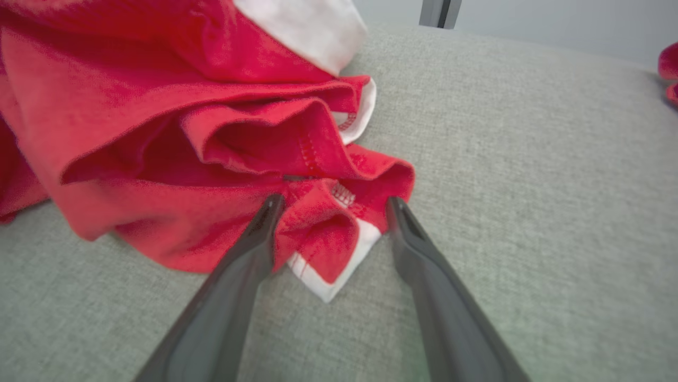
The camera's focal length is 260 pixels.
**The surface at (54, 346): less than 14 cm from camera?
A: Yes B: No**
A

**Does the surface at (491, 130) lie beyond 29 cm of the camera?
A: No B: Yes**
A

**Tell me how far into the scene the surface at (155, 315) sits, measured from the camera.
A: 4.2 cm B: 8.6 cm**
B

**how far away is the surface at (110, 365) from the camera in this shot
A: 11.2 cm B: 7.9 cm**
B

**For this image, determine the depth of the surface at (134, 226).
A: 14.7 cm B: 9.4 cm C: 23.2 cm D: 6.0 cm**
B

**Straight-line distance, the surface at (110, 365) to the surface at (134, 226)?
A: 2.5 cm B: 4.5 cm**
B

